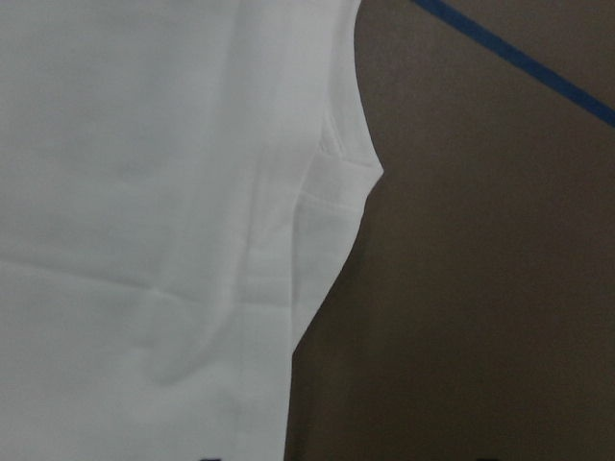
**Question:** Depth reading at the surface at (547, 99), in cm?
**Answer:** roughly 25.8cm

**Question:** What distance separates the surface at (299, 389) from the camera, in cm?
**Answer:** roughly 20.2cm

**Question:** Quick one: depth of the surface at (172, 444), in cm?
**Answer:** roughly 18.4cm

